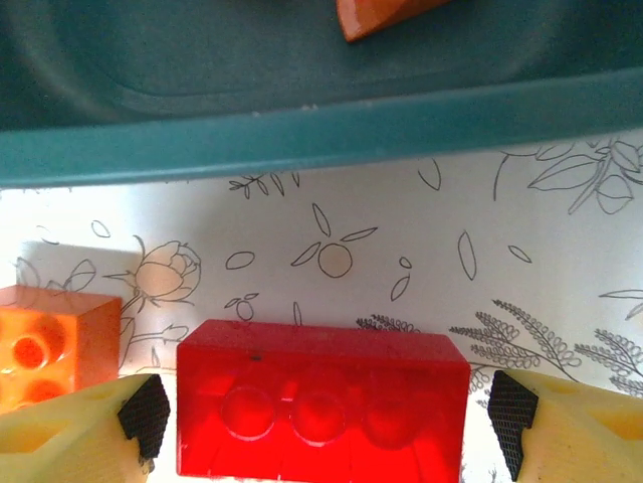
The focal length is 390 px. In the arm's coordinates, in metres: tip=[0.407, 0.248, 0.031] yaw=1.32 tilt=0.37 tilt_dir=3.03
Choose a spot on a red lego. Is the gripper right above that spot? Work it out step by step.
Red lego: pixel (291, 403)
Where the gripper would land: (329, 390)
Offset right in the image ≈ -0.008 m
Offset up in the image ≈ 0.000 m
Image right, in the arm's axes = (cos(yaw), sin(yaw)) = (cos(1.32), sin(1.32)) = (0.248, 0.969)
Image up, in the arm's axes = (-sin(yaw), cos(yaw)) = (-0.969, 0.248)
Move = offset right × image right + offset up × image up = -0.008 × (0.248, 0.969) + 0.000 × (-0.969, 0.248) = (-0.002, -0.008) m
Target = tip + move = (0.407, 0.248) + (-0.002, -0.008) = (0.405, 0.240) m
Length of the move = √((-0.002)² + (-0.008)²) = 0.008 m
Lined up (within 0.02 m)? 0.008 < 0.02, so yes
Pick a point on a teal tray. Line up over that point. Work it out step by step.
Teal tray: pixel (124, 91)
Where the gripper would land: (329, 390)
Offset right in the image ≈ -0.052 m
Offset up in the image ≈ 0.074 m
Image right, in the arm's axes = (cos(yaw), sin(yaw)) = (cos(1.32), sin(1.32)) = (0.248, 0.969)
Image up, in the arm's axes = (-sin(yaw), cos(yaw)) = (-0.969, 0.248)
Move = offset right × image right + offset up × image up = -0.052 × (0.248, 0.969) + 0.074 × (-0.969, 0.248) = (-0.085, -0.032) m
Target = tip + move = (0.407, 0.248) + (-0.085, -0.032) = (0.322, 0.216) m
Length of the move = √((-0.085)² + (-0.032)²) = 0.091 m
Lined up before moving (within 0.02 m)? 0.091 ≥ 0.02, so no
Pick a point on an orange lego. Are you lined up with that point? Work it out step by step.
Orange lego: pixel (58, 336)
Where the gripper would land: (329, 390)
Offset right in the image ≈ -0.062 m
Offset up in the image ≈ 0.014 m
Image right, in the arm's axes = (cos(yaw), sin(yaw)) = (cos(1.32), sin(1.32)) = (0.248, 0.969)
Image up, in the arm's axes = (-sin(yaw), cos(yaw)) = (-0.969, 0.248)
Move = offset right × image right + offset up × image up = -0.062 × (0.248, 0.969) + 0.014 × (-0.969, 0.248) = (-0.029, -0.057) m
Target = tip + move = (0.407, 0.248) + (-0.029, -0.057) = (0.378, 0.191) m
Length of the move = √((-0.029)² + (-0.057)²) = 0.064 m
Lined up (within 0.02 m)? 0.064 ≥ 0.02, so no
